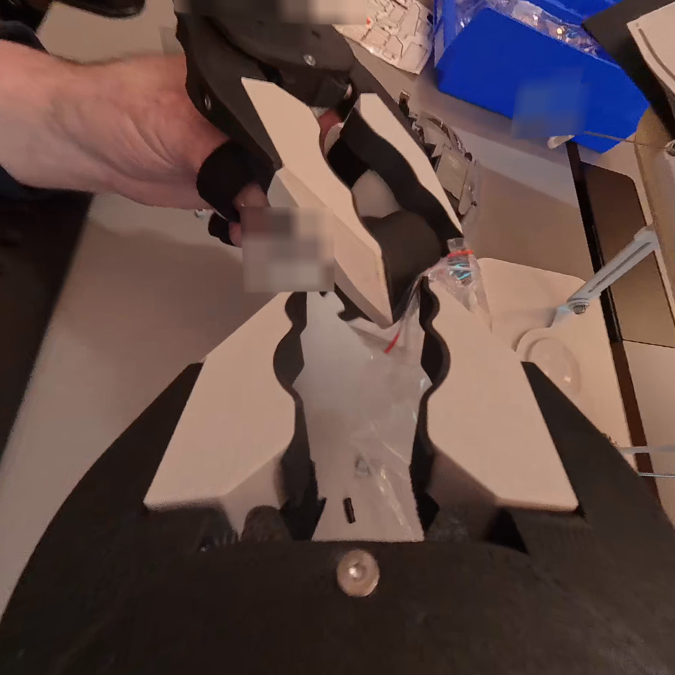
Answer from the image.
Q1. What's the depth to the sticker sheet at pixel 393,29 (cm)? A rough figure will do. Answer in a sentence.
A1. Measured from the camera, the sticker sheet at pixel 393,29 is 44 cm away.

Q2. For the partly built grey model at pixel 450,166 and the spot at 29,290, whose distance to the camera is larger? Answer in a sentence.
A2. Ranking the partly built grey model at pixel 450,166 and the spot at 29,290 by depth, the farther comes out as the partly built grey model at pixel 450,166.

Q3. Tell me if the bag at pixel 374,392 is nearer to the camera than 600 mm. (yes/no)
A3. Yes.

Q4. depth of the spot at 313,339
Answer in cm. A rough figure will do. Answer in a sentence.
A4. Seen from the camera, the spot at 313,339 lies at a depth of 30 cm.

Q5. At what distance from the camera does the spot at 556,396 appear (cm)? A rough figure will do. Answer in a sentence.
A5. The camera is separated from the spot at 556,396 by 8 cm.

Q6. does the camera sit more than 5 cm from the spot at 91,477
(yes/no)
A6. Yes.

